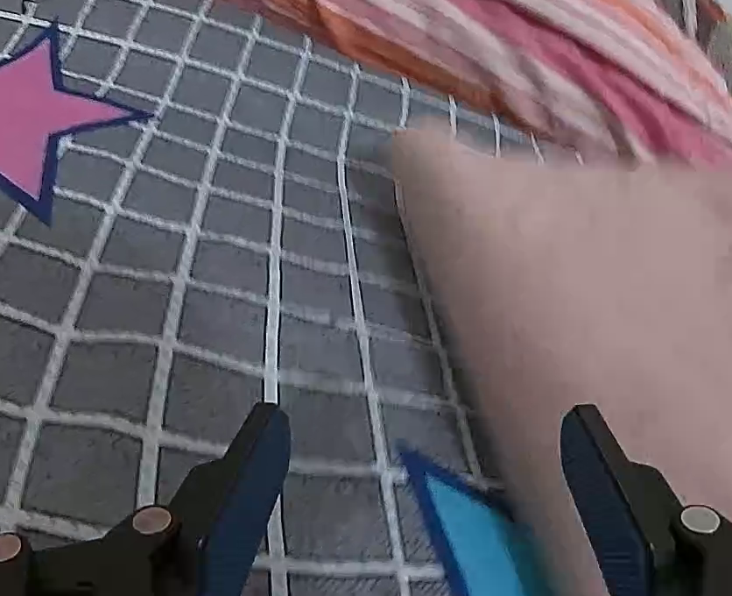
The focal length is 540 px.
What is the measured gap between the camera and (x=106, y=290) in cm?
20.3

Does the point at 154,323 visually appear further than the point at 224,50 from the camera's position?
No

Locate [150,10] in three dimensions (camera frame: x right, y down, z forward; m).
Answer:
(-0.161, -0.202, 0.327)

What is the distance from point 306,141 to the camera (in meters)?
0.36

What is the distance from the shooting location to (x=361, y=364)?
0.23 m

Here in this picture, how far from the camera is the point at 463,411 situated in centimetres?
23.8

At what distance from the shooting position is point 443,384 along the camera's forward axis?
246 millimetres

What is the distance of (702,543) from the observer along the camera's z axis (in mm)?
64

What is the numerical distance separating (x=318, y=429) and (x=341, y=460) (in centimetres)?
1.5

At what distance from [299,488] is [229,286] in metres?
0.10

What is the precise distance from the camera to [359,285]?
274 mm

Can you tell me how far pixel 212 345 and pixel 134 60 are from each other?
23.4cm

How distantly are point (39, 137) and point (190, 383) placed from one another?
0.564ft

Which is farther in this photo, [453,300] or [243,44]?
[243,44]

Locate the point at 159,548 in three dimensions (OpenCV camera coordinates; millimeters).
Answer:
(-32, 38, 72)

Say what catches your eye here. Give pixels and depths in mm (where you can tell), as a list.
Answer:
- folded pale pink knit garment (619,299)
- grey checked bed cover (83,299): 194 mm

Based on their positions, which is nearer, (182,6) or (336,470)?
(336,470)

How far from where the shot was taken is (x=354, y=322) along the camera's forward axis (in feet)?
0.83
